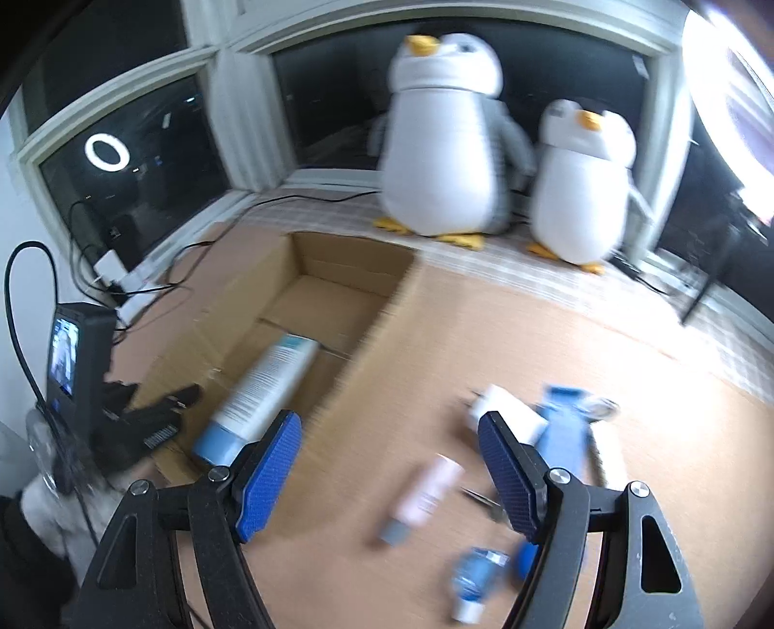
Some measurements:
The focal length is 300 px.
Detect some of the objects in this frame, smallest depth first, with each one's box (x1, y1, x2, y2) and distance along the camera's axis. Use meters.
1. blue plastic object: [478, 415, 540, 540]; 0.073 m
2. blue plastic object: [235, 412, 301, 543]; 0.073 m
3. white tube: [380, 454, 464, 546]; 0.170 m
4. small metal tool: [461, 487, 509, 525]; 0.173 m
5. blue plastic object: [513, 386, 590, 581]; 0.183 m
6. white power adapter: [468, 384, 548, 446]; 0.190 m
7. white tube: [193, 334, 318, 466]; 0.211 m
8. penguin plush toy: [528, 99, 652, 273]; 0.241 m
9. penguin plush toy: [368, 33, 536, 249]; 0.280 m
10. cardboard box: [134, 232, 416, 484]; 0.320 m
11. white power adapter: [118, 282, 164, 325]; 0.346 m

